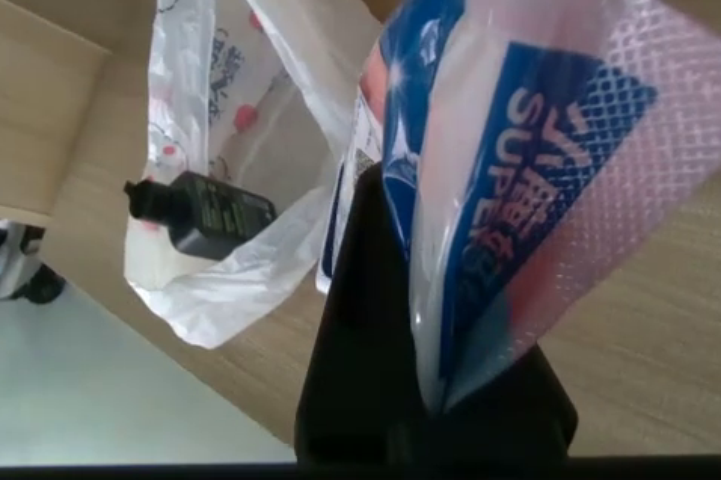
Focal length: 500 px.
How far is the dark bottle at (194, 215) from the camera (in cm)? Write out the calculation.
Physical size ≈ 6.5 cm
Edges: (182, 252), (208, 178)
Size in pixels = sqrt((208 - 182)^2 + (252 - 178)^2) = 78 px
Depth = focal length * physical size / size in pixels = 500 * 6.5 / 78 = 41.7 cm
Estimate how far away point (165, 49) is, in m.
0.444
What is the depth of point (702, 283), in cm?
27.3
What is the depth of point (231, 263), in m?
0.377
